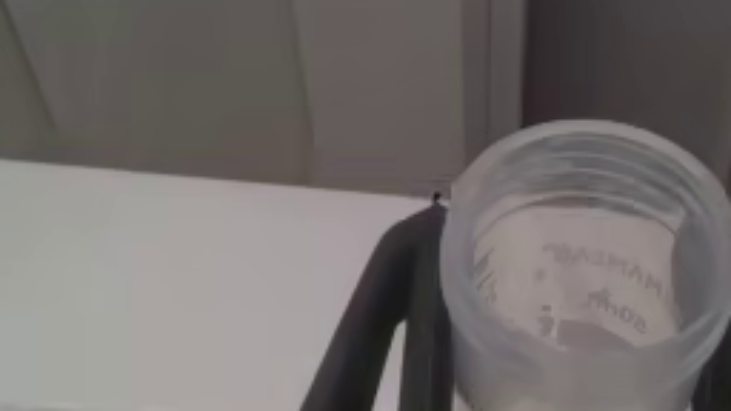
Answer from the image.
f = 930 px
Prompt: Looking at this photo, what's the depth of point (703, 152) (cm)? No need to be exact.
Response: I'd say 104 centimeters.

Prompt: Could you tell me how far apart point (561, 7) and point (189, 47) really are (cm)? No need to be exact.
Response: Around 49 centimeters, point to point.

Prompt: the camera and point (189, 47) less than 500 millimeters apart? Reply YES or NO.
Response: NO

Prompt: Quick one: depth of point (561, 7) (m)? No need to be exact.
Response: Somewhere near 1.15 meters.

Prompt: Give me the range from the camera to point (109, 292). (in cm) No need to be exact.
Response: About 38 centimeters.

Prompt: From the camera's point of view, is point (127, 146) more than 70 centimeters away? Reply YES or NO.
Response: YES

